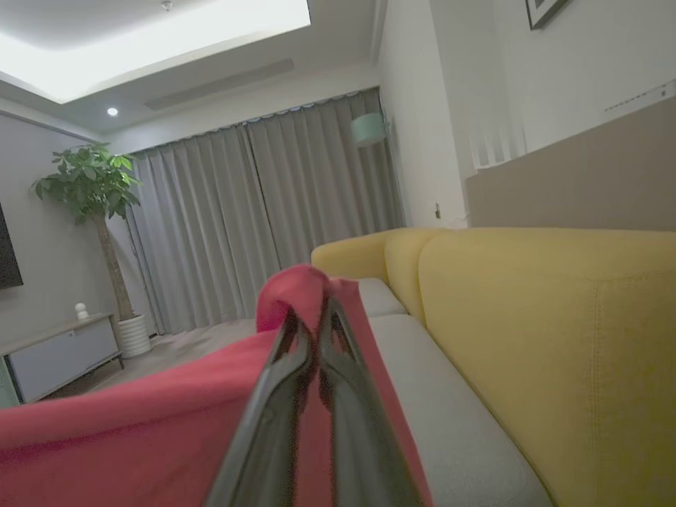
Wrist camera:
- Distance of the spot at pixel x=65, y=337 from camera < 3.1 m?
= yep
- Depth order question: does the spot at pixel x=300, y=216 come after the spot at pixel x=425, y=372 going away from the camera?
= yep
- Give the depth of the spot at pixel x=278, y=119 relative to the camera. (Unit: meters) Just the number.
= 3.60
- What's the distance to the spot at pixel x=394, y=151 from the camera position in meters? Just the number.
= 3.35
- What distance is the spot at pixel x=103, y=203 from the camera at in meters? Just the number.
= 2.96
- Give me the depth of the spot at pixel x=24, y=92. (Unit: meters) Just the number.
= 2.54
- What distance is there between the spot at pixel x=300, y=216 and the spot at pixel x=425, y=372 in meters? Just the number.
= 2.88
